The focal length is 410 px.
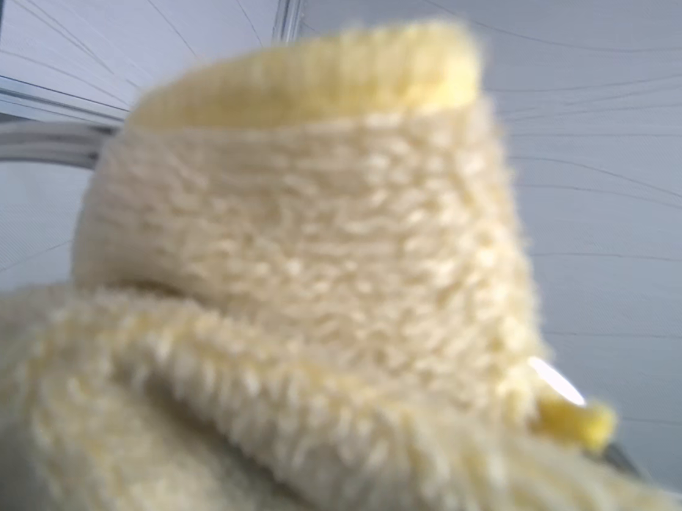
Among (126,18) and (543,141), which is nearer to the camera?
(126,18)

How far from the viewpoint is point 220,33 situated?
2.042 ft

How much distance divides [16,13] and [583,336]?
29.78 inches

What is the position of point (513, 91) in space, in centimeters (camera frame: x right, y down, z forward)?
(22.5, -20.8, 64.4)

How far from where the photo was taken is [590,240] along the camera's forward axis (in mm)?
613

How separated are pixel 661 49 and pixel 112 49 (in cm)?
64.6

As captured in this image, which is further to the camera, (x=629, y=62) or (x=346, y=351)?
(x=629, y=62)

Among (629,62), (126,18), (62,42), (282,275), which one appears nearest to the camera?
(282,275)

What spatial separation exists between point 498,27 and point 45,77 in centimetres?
59.1

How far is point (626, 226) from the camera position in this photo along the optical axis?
59.8 centimetres

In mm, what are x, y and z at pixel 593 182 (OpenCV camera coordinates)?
(309, -84, 610)

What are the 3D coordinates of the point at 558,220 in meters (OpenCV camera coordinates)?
(0.279, -0.040, 0.625)

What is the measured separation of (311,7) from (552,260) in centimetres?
55.0

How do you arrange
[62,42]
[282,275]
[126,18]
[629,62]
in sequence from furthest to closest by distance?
[629,62], [126,18], [62,42], [282,275]

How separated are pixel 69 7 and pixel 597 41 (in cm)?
63.1

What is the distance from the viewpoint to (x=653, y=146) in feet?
1.93

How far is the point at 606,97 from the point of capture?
60.3 cm

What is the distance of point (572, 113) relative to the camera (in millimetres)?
618

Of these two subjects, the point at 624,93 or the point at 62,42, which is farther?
the point at 624,93

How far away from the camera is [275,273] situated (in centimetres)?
5.0

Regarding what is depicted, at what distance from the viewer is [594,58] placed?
23.92 inches

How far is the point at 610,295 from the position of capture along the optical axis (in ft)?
1.99

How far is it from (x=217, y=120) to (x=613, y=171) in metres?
0.66
